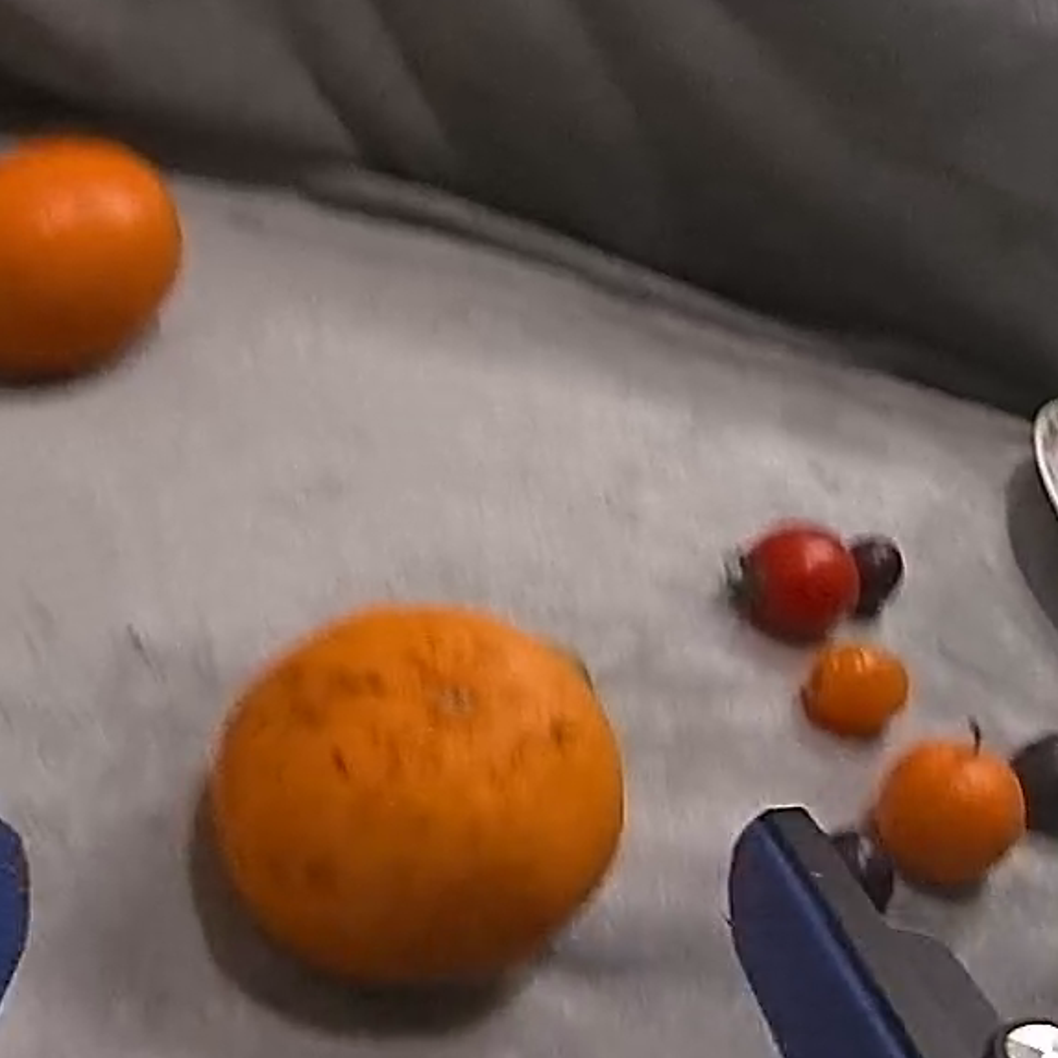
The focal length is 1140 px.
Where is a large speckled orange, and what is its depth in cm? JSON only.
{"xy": [418, 793], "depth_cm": 17.4}
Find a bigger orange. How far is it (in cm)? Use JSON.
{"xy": [48, 266], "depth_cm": 28.2}
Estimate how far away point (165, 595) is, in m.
0.257
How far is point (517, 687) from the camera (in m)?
0.192
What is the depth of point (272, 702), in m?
0.194
